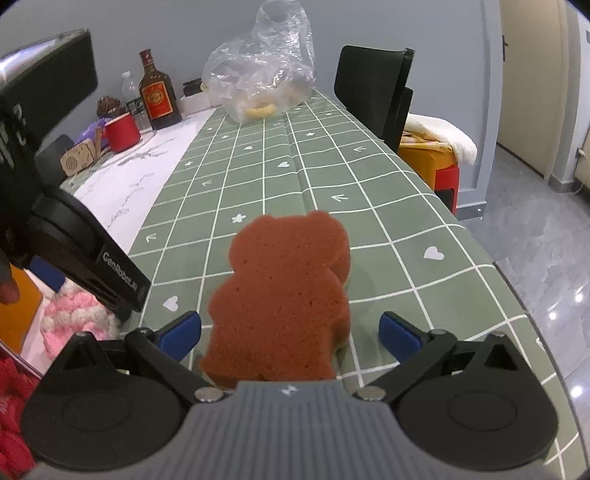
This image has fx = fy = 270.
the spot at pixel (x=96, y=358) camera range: 62 mm
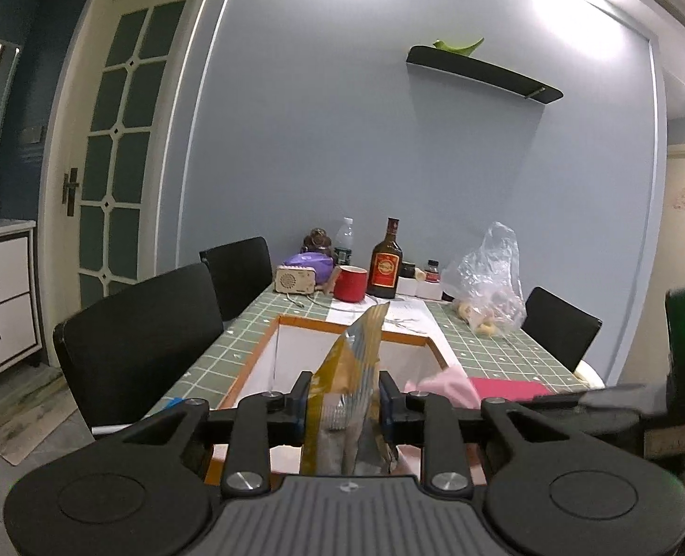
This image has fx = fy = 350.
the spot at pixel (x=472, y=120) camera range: 1154 mm
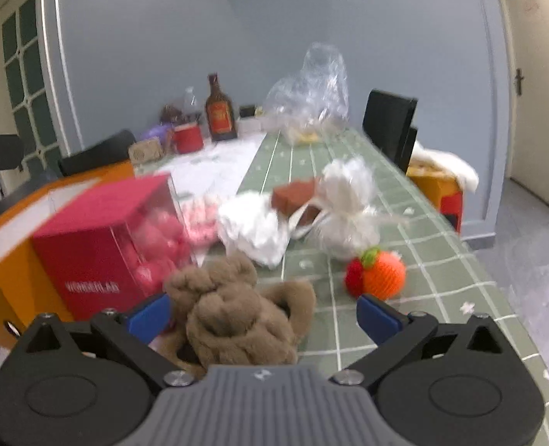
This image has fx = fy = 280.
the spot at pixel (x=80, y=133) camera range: 1174 mm
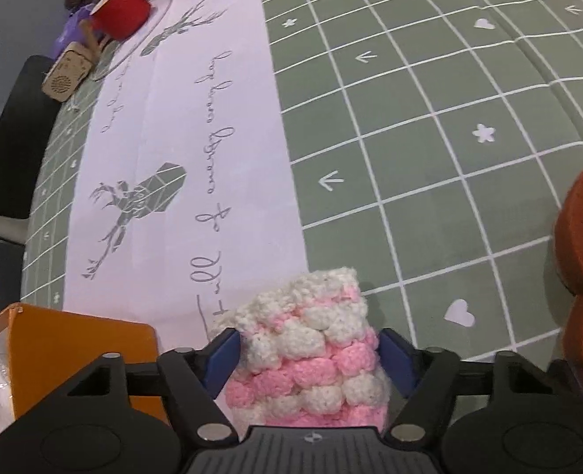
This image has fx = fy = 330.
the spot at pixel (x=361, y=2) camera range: 244 mm
